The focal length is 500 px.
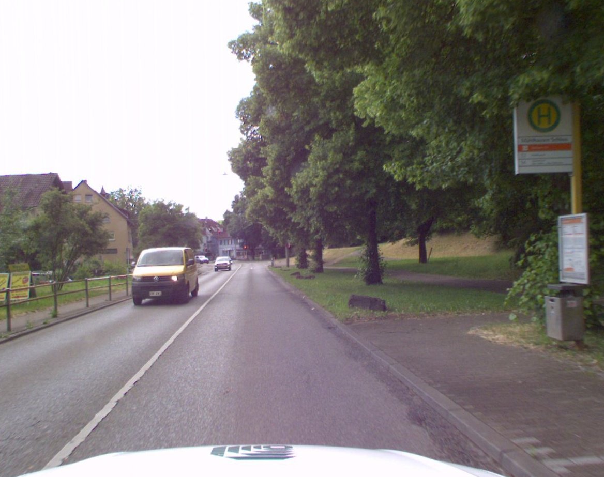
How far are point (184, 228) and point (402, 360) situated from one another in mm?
44759

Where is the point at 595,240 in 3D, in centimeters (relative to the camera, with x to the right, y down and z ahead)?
(434, 4, 813)

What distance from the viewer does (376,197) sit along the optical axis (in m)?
16.8

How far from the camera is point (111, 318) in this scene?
1264 centimetres

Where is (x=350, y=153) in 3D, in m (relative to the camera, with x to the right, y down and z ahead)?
(1.49, -2.78, 17.21)

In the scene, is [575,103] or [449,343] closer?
[575,103]

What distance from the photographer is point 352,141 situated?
16862 mm

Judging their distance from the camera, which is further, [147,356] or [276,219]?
[276,219]

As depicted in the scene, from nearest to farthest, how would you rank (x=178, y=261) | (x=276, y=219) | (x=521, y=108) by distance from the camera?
(x=521, y=108) → (x=178, y=261) → (x=276, y=219)

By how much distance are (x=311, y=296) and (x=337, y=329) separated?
6389mm

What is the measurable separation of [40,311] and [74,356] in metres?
7.41

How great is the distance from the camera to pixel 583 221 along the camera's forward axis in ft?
27.7

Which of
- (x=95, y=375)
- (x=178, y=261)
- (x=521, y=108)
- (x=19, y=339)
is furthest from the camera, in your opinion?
(x=178, y=261)

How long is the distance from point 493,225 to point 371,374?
19610 millimetres

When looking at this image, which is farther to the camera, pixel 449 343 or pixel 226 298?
pixel 226 298

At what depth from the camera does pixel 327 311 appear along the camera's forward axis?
41.9 ft

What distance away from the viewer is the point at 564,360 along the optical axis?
6547 mm

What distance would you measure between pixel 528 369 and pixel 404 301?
7.32 m

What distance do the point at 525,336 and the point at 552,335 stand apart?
0.93 meters

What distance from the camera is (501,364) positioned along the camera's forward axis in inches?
258

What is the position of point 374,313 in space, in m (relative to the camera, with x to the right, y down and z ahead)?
(1.54, 1.68, 11.48)

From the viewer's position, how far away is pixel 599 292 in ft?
25.8

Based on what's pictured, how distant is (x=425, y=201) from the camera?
19318 mm
